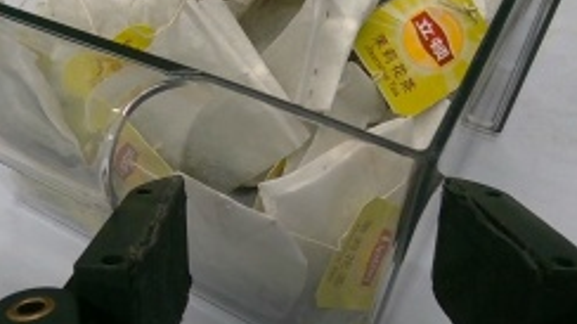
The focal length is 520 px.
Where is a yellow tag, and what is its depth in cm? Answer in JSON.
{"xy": [424, 31], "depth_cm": 12.8}
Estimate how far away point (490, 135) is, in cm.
20.0
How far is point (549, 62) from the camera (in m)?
0.23
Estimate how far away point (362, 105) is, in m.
0.13
